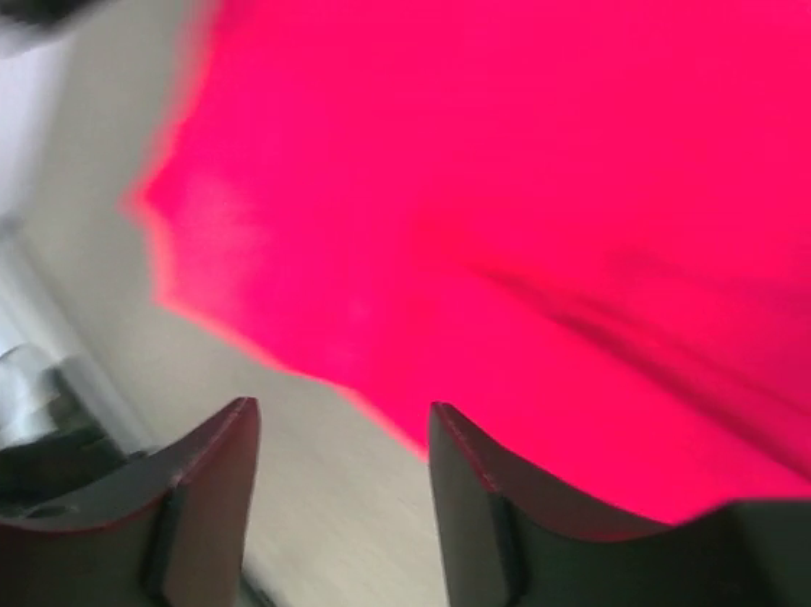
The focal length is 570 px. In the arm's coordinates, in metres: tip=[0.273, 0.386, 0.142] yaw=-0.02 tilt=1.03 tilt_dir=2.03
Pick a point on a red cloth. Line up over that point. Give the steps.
Red cloth: pixel (526, 213)
Going straight down, the gripper lands at: (513, 387)
Gap right in the image ≈ 0.006 m
Gap up in the image ≈ 0.074 m
Image right, in the arm's axes = (cos(yaw), sin(yaw)) = (cos(-0.02), sin(-0.02)) = (1.000, -0.020)
Image up, in the arm's axes = (-sin(yaw), cos(yaw)) = (0.020, 1.000)
Move = gap right * image right + gap up * image up = 0.006 * (1.000, -0.020) + 0.074 * (0.020, 1.000) = (0.007, 0.074) m
Goal = tip + move = (0.273, 0.386) + (0.007, 0.074) = (0.280, 0.460) m
Distance to move = sqrt(0.007^2 + 0.074^2) = 0.074 m
Lined up to begin with (within 0.02 m)? 0.074 >= 0.02, so no
